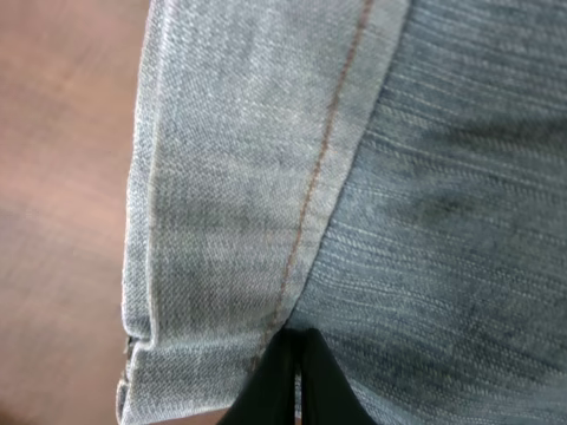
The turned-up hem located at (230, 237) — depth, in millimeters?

roughly 81 mm

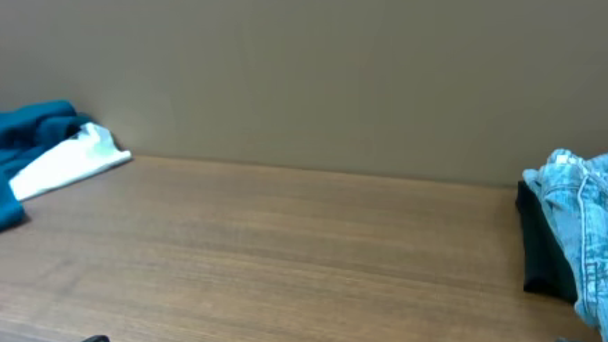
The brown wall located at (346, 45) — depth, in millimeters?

roughly 575 mm

